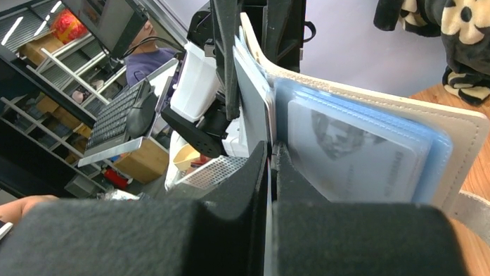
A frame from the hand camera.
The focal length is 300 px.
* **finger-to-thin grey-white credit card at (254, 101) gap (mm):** 26
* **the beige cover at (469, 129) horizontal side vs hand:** right
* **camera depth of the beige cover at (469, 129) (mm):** 103
